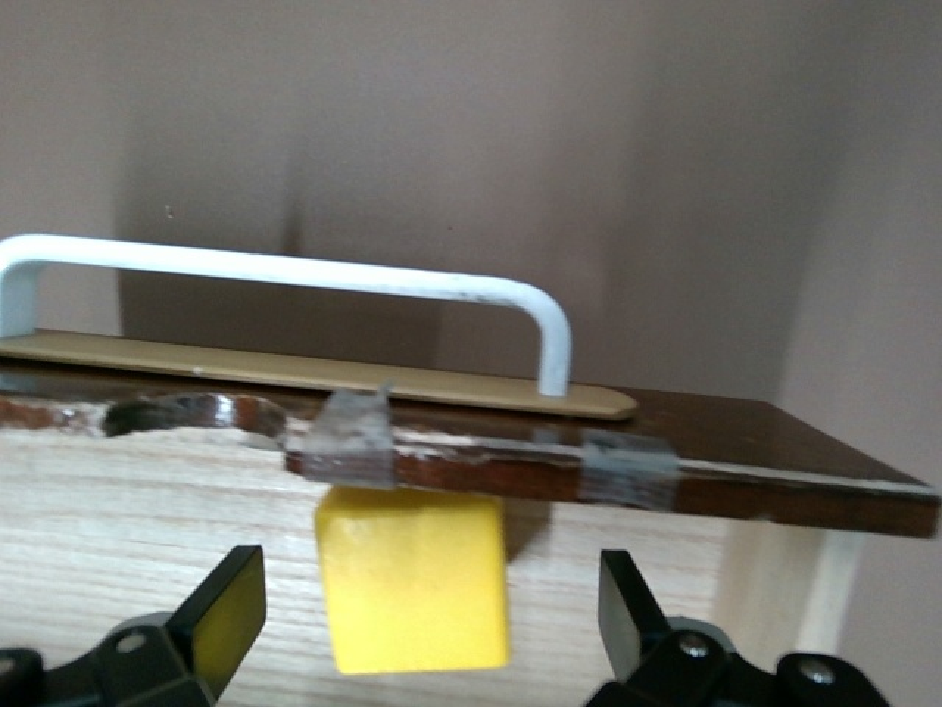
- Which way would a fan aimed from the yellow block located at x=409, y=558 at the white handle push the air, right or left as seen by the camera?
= left
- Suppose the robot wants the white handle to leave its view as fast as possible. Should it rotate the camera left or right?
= right
